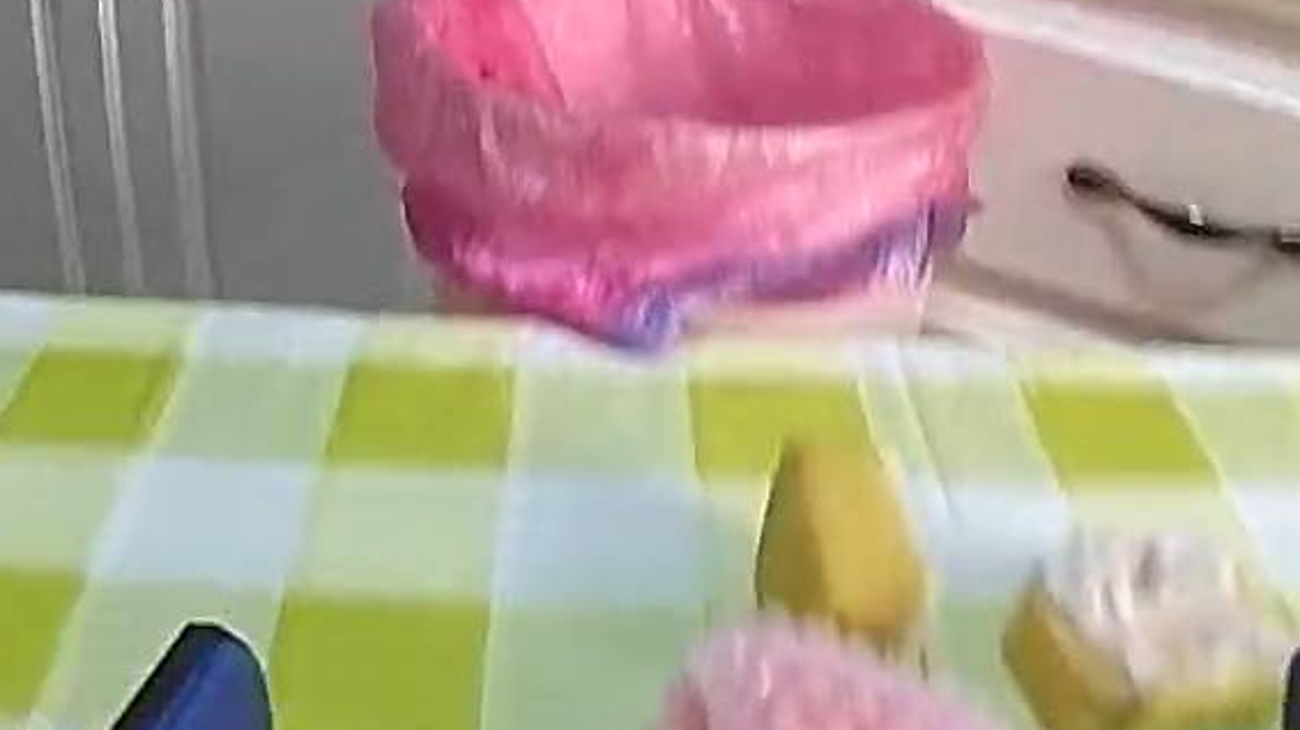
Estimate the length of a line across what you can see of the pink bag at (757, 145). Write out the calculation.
Actual size ~ 22.4 cm
Opposite edges: (383, 145), (972, 145)
Apparent size = 972 - 383 = 589 px
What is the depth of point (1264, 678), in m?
0.33
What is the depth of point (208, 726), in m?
0.10
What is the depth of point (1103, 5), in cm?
64.2
